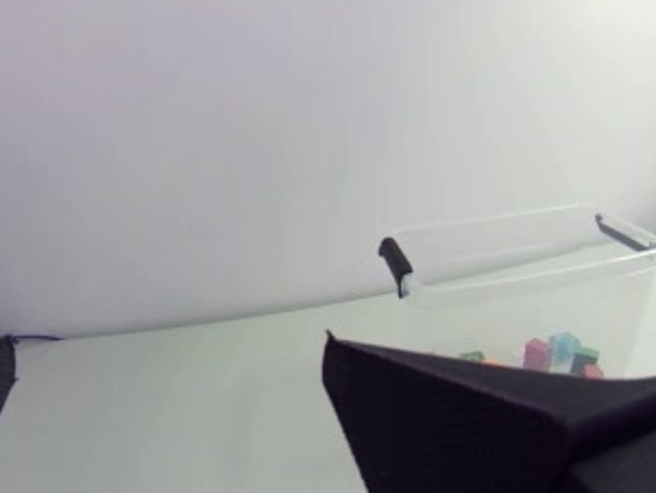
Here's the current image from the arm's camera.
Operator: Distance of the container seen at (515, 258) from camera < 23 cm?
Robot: No
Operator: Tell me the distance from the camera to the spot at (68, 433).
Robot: 50 cm
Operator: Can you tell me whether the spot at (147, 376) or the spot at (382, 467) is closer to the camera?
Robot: The spot at (382, 467)
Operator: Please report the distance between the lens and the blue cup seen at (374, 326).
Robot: Blue cup not visible
